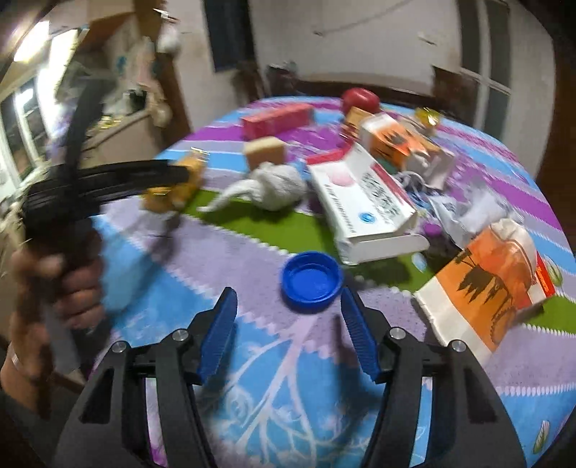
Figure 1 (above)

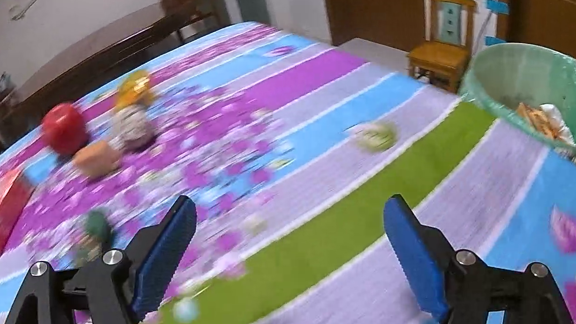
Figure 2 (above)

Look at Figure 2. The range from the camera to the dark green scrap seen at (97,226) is 19.1 centimetres.
